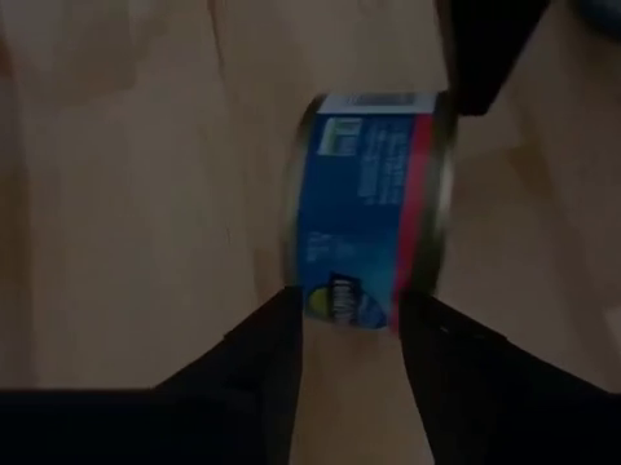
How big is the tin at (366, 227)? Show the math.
True size ≈ 6.5 cm
Endpoints: (361, 327), (373, 95)
Size in the image = √((373 − 361)² + (327 − 95)²) = 232 px
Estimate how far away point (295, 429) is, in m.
0.172
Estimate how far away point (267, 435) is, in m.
0.068
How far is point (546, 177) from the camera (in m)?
0.185
